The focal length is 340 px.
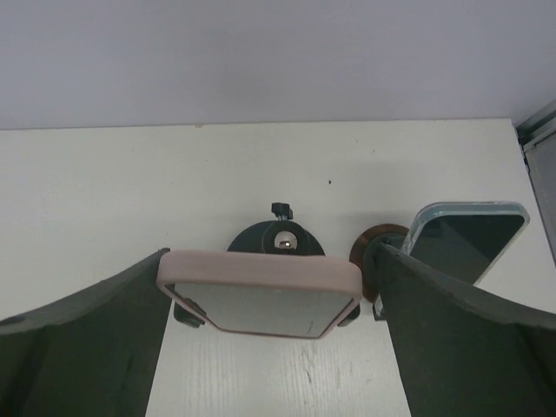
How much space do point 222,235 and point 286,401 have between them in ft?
0.58

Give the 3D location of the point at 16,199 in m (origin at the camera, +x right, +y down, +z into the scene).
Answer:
(-0.291, -0.015, 0.371)

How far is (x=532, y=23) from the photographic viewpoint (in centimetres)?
29.2

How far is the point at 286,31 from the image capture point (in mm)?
285

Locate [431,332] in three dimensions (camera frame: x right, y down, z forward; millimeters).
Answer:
(43, 34, 96)

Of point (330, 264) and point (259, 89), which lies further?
point (259, 89)

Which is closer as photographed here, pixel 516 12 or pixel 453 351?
pixel 453 351

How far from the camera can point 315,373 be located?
33.5 cm

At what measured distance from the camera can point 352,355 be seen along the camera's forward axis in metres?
0.34

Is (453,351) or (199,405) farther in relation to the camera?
(199,405)

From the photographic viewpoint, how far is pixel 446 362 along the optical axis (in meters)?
0.09

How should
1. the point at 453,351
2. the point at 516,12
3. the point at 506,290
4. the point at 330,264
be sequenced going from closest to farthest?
the point at 453,351
the point at 330,264
the point at 516,12
the point at 506,290

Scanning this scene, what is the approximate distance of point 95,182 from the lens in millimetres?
381

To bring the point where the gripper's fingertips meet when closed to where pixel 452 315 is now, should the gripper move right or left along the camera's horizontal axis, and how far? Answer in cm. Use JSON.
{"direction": "right", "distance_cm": 4.5}

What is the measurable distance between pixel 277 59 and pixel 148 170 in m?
0.19

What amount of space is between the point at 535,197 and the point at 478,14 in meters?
0.26

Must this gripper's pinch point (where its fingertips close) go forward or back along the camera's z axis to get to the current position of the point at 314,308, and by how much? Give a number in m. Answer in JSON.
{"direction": "back", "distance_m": 0.028}

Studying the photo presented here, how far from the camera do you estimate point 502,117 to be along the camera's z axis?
43.6cm

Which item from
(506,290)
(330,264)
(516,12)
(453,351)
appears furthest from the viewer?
(506,290)

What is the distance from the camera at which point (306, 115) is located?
0.40m

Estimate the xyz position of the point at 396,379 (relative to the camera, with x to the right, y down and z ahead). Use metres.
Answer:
(0.118, 0.167, 0.338)

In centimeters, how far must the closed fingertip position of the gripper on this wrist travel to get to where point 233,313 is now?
3.1

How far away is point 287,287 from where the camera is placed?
10.1cm

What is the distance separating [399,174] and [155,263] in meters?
0.34

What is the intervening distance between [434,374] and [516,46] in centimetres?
35.1

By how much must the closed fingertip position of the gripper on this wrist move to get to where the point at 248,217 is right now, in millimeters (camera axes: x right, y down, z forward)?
(-32, -12, 229)

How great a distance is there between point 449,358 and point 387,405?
295 millimetres
